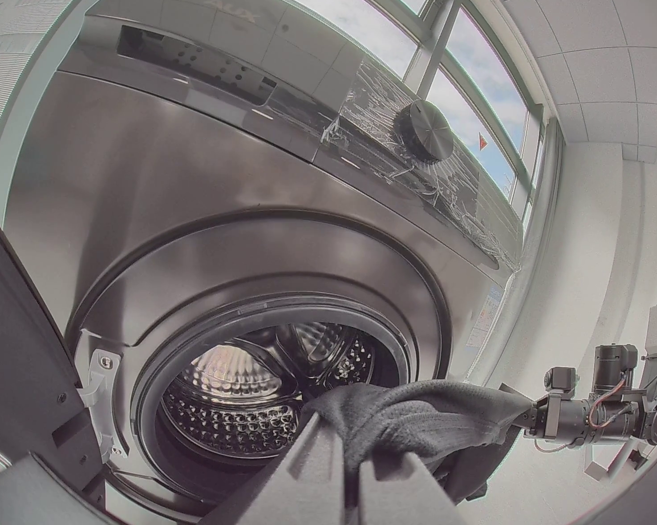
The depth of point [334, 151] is 16 centimeters.
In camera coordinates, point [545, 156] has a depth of 156 centimeters.
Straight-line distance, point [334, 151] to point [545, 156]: 268 centimeters.
